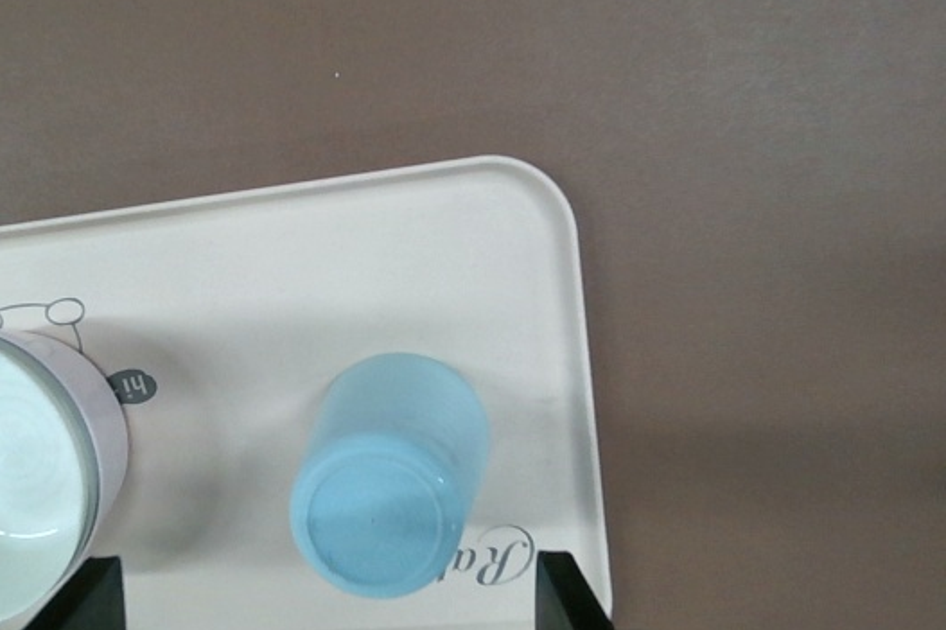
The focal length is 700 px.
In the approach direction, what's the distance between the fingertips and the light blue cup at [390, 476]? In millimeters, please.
About 53 mm, forward only.

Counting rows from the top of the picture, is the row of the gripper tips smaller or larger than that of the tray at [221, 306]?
The row number is larger for the gripper tips.

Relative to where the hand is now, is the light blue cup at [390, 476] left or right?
Right!

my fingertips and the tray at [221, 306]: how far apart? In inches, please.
6.4 in, roughly.

